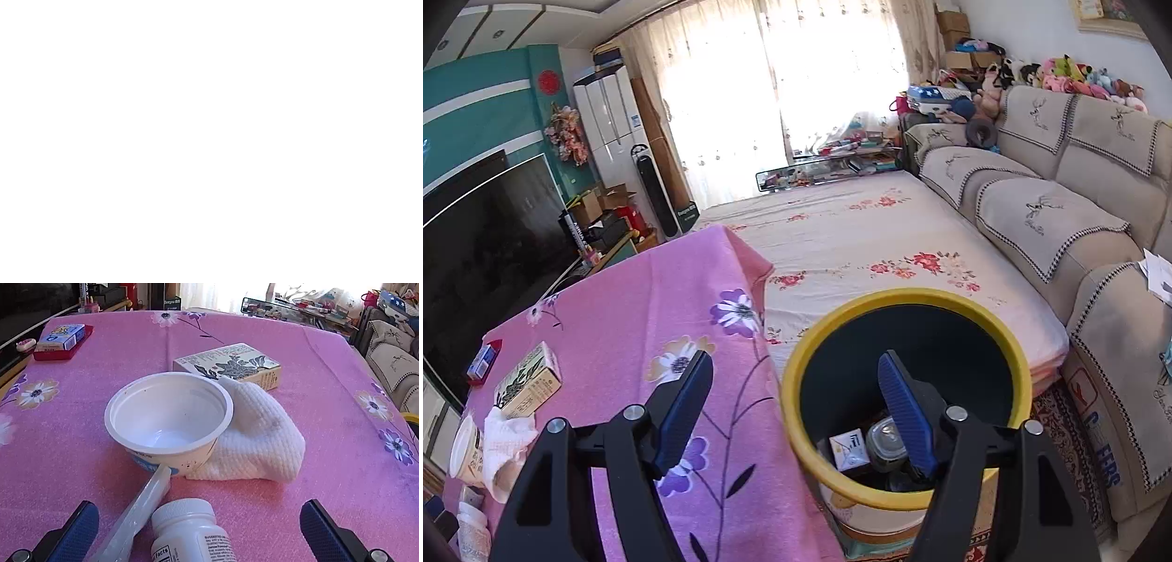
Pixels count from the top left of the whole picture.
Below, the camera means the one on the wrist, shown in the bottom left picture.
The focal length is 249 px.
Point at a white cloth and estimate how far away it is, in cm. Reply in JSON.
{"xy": [260, 441], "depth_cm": 18.5}
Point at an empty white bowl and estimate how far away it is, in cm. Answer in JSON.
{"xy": [169, 416], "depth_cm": 21.7}
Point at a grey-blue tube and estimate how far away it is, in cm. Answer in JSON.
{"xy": [114, 553], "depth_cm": 12.2}
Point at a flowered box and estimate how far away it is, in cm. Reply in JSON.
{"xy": [227, 365], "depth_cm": 27.1}
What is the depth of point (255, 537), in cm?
16.4
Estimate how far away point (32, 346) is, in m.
1.120
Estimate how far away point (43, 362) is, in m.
0.317
